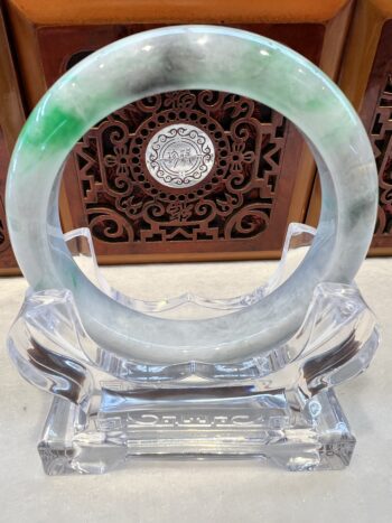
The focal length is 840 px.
Need depth of the circular carved medallion from the camera. Report lengths in metres. Answer: I'd say 0.216 metres.
How far is the glass stand base @ (197, 430) from the circular carved medallion @ (179, 156)? Report lengths in metres. Answer: Approximately 0.074 metres.
How far does the clear glass display stand lie from the point of view of this shot? Report lengths in metres. Answer: Depth: 0.179 metres.
How far does the camera sit from the jade bangle bracelet? Report lengths in metres. Answer: 0.150 metres.
Please determine how far apart the jade bangle bracelet @ (192, 73) and the clear glass display stand @ (196, 392) are. Report lengths in metres. Answer: About 0.068 metres apart.
Compared with the surface at (271, 194), is the glass stand base farther from the camera? Answer: No.
Of the two, the surface at (242, 362) and the surface at (390, 113), which is closest to the camera? Answer: The surface at (242, 362) is nearer.
